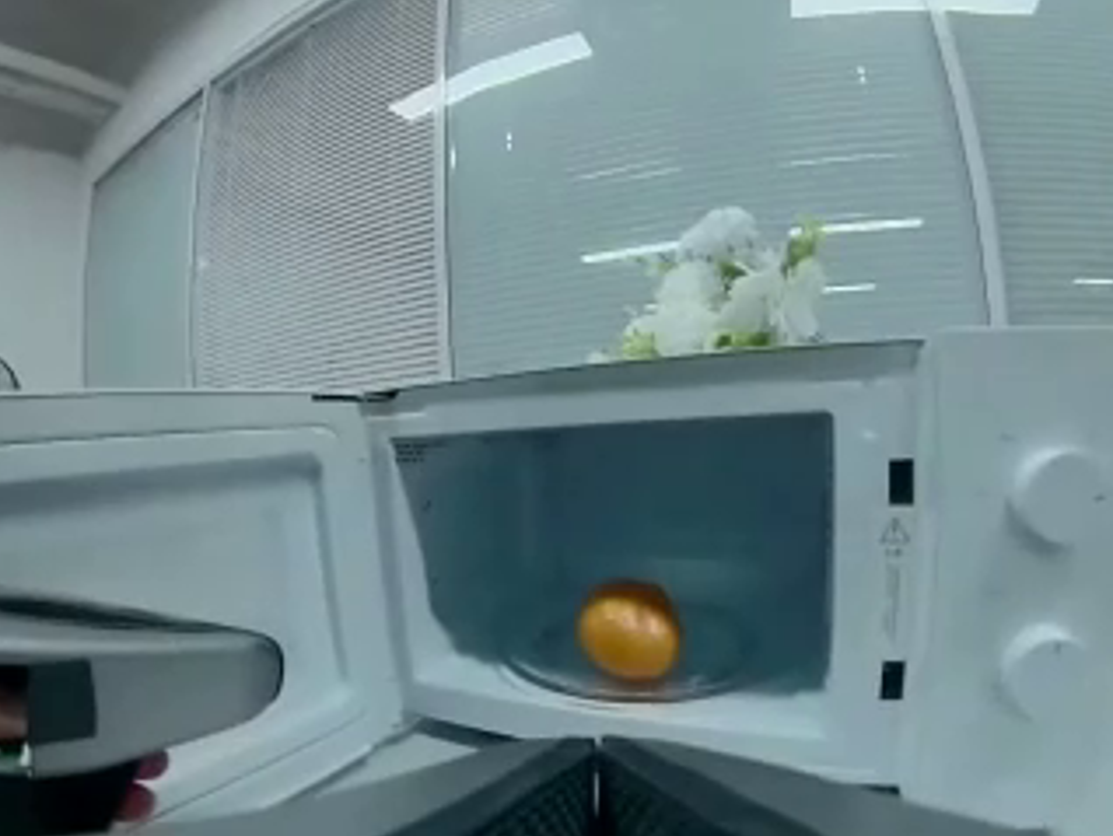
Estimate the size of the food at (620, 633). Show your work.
Physical span ≈ 6.7 cm
Opposite edges: (579, 633), (680, 633)
Span in the image = 680 − 579 = 101 px
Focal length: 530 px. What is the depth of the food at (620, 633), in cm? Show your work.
Depth = focal length × physical span / span in the image = 530 × 6.7 / 101 = 35.2 cm
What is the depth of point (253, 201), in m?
1.346
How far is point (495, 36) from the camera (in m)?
1.016
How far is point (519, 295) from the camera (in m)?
1.051
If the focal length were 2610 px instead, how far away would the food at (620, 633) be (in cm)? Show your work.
Depth = focal length × physical span / span in the image = 2610 × 6.7 / 101 = 173.1 cm
